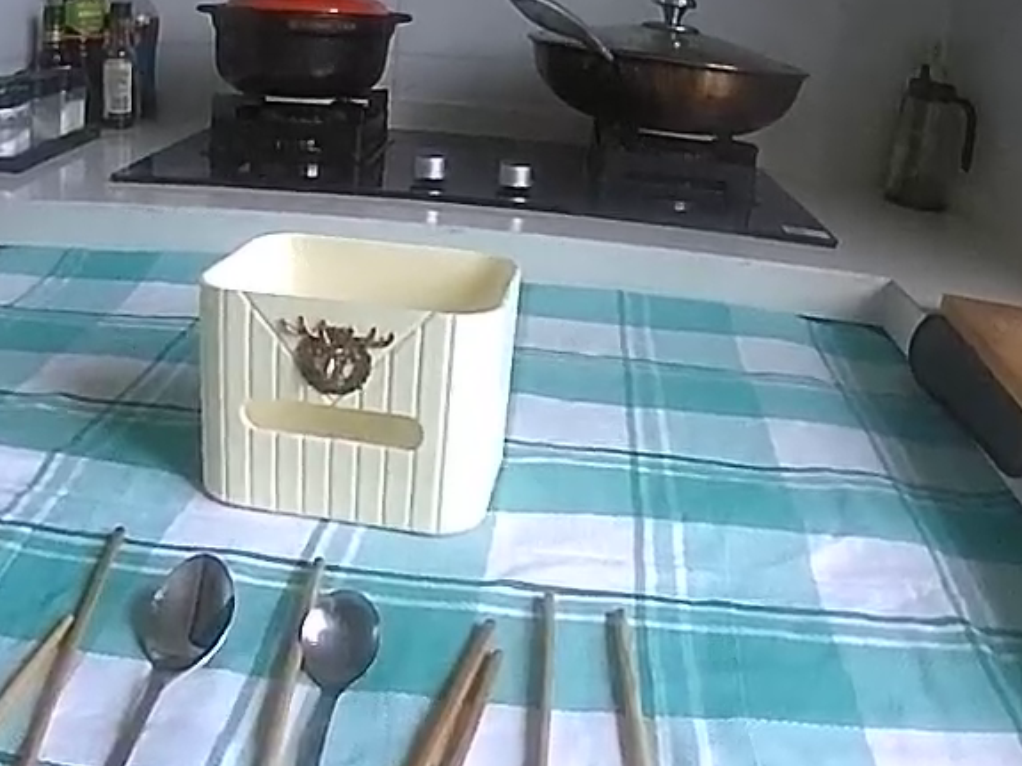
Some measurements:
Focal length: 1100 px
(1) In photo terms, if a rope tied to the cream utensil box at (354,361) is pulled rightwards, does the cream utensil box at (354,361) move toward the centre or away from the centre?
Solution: toward the centre
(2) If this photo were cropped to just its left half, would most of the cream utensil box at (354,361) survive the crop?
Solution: yes
